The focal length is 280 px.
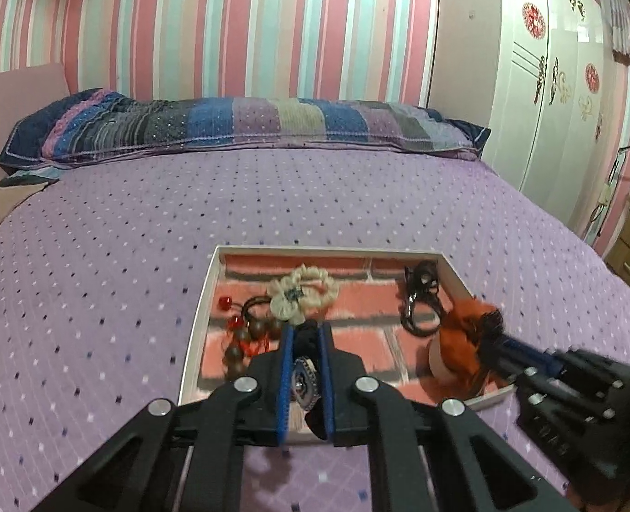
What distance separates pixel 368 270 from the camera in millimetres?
394

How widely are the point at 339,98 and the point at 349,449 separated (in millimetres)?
1616

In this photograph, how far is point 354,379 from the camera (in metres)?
0.08

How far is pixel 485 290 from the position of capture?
1.244 feet

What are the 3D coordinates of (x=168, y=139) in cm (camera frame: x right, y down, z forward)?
(-48.6, -39.2, 79.4)

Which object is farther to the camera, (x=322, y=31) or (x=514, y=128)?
(x=322, y=31)

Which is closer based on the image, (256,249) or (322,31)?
(256,249)

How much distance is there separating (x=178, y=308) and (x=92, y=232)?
0.976 ft

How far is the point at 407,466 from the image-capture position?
43 millimetres

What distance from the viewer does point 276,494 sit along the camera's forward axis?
15.3 centimetres

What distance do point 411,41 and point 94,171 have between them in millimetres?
1727

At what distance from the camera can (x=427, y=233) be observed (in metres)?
0.50

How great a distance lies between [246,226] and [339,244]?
15.6cm

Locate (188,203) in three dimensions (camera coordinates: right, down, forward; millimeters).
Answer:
(-249, -104, 511)

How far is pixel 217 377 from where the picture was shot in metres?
0.23

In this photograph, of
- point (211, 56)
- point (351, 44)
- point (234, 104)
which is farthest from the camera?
point (351, 44)

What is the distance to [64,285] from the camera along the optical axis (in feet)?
0.95

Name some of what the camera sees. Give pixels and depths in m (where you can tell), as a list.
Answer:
- shallow white tray (201, 313): 0.263 m
- striped pillow (235, 128): 0.845 m
- white wardrobe (546, 94)
- metal charm (306, 389)
- purple dotted bedspread (121, 240): 0.394 m
